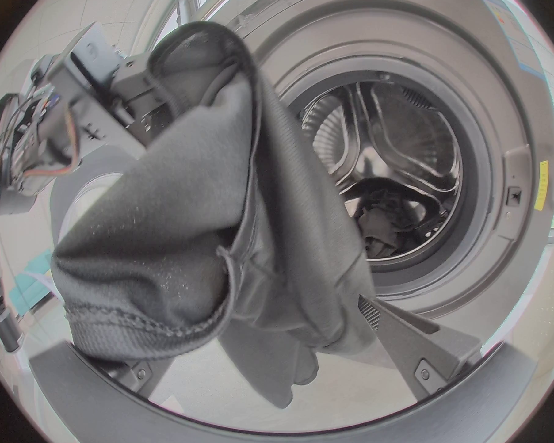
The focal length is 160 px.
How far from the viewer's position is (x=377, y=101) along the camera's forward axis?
295mm

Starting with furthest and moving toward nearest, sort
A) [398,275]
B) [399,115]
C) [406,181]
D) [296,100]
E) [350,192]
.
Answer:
1. [350,192]
2. [406,181]
3. [399,115]
4. [398,275]
5. [296,100]

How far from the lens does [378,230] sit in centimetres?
28.6

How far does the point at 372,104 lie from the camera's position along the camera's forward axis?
30.5cm

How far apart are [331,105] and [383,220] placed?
1.148 ft

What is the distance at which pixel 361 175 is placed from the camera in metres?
0.400

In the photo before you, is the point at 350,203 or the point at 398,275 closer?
the point at 398,275

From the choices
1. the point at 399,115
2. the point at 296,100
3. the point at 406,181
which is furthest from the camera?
the point at 406,181

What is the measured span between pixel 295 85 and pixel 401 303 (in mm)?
331

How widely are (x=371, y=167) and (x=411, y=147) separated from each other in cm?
11.9

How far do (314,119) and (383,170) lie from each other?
0.849 feet

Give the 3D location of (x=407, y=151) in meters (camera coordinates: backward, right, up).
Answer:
(-0.307, 0.327, 0.174)

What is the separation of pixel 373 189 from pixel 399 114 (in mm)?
211

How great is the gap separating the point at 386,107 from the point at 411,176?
18.9cm

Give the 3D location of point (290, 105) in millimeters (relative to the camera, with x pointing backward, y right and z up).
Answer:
(-162, 15, 138)

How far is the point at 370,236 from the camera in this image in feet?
0.947

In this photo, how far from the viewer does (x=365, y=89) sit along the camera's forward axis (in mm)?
300

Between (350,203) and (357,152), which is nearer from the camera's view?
(357,152)

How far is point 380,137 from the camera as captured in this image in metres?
0.324

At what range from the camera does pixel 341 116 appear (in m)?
0.364

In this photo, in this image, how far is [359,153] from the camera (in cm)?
37.1

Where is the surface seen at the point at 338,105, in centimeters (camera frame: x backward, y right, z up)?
(-35.9, 17.1, 32.1)
